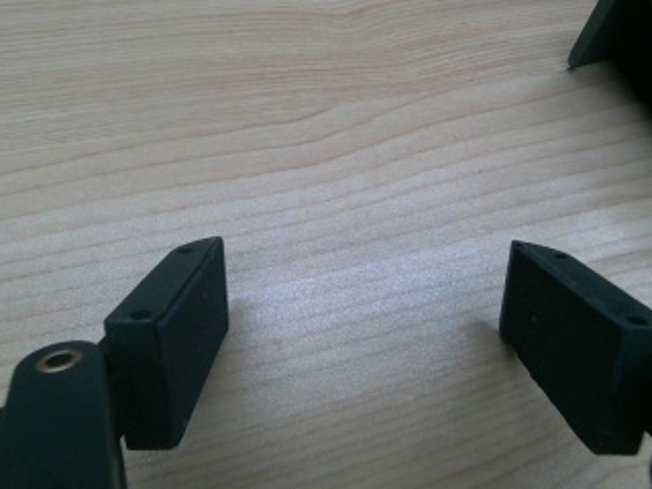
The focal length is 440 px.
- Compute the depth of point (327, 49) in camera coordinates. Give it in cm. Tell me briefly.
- I'd estimate 15.9 centimetres.
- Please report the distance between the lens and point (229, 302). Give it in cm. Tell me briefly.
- The camera is 11.3 centimetres from point (229, 302).
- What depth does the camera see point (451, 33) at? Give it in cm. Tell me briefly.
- I'd estimate 16.6 centimetres.
